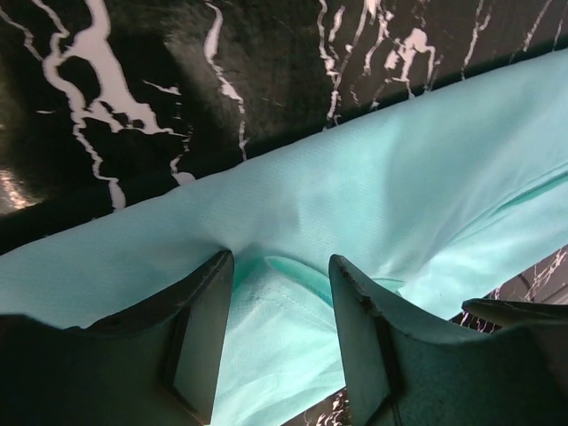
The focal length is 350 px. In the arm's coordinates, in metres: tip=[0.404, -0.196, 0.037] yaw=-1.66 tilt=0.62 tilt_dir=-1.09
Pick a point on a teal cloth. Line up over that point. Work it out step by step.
Teal cloth: at (438, 191)
Going straight down, the gripper lands at: (268, 247)
Error right in the image ≈ 0.107 m
Error up in the image ≈ 0.006 m
Image right, in the arm's axes = (cos(yaw), sin(yaw)) = (cos(-1.66), sin(-1.66)) = (-0.089, -0.996)
Image up, in the arm's axes = (-sin(yaw), cos(yaw)) = (0.996, -0.089)
Move = error right * image right + error up * image up = 0.107 * (-0.089, -0.996) + 0.006 * (0.996, -0.089) = (-0.004, -0.107) m
Goal = tip + move = (0.404, -0.196) + (-0.004, -0.107) = (0.400, -0.303) m
Distance to move = sqrt((-0.004)^2 + (-0.107)^2) = 0.107 m
Lined up before the move (within 0.02 m)? 0.107 >= 0.02, so no
